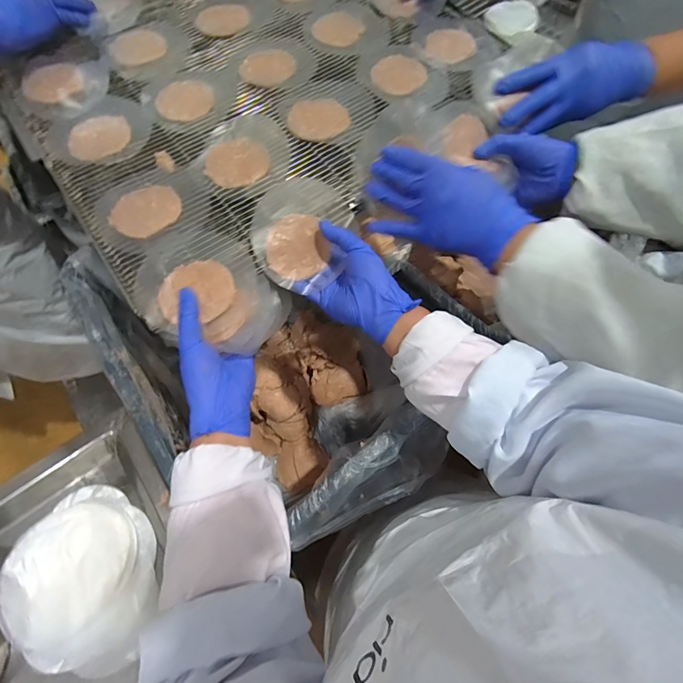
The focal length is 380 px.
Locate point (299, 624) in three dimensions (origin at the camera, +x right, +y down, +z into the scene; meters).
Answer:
(-0.031, 0.213, 0.284)

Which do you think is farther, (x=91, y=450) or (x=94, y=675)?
(x=91, y=450)

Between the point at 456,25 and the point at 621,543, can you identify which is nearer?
the point at 621,543

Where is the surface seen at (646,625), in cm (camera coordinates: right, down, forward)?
(11.2, 10.5, 13.9)

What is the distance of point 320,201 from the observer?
0.439 m

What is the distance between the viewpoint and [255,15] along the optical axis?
1.784ft

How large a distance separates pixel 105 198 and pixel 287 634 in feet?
1.527

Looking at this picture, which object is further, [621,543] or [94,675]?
[94,675]

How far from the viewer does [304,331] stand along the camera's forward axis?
0.750 meters

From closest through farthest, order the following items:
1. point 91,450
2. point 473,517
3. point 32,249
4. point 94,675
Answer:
point 473,517 → point 94,675 → point 91,450 → point 32,249

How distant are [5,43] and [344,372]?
63.4cm

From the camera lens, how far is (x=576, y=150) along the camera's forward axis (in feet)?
1.424

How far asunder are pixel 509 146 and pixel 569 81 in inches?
3.52

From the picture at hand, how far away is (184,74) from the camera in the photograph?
0.504 meters

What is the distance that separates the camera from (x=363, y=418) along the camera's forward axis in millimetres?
673

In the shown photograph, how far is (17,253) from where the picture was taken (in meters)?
0.704

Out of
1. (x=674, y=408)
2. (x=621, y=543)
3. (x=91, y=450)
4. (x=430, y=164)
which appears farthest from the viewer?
(x=91, y=450)

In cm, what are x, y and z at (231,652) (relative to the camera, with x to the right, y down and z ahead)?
(-7.1, 20.1, 24.4)

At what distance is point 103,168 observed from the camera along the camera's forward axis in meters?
0.447

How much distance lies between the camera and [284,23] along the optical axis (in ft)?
1.770

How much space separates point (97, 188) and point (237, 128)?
178mm

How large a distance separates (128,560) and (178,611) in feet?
0.875

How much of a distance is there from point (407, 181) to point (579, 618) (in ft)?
1.174
